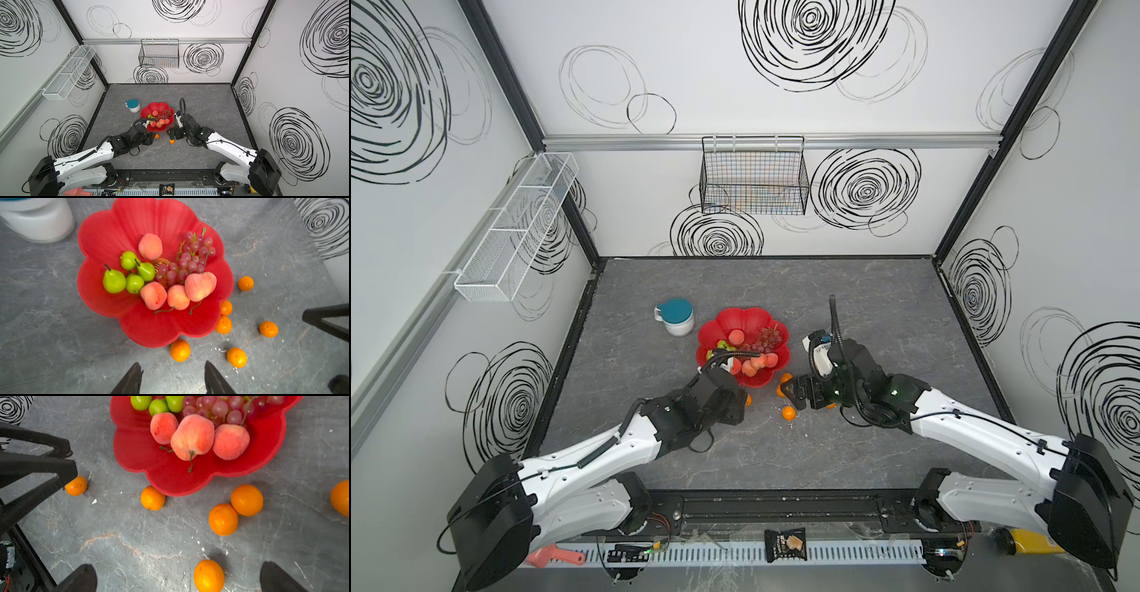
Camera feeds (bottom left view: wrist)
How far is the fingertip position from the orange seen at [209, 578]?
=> 10.8 centimeters
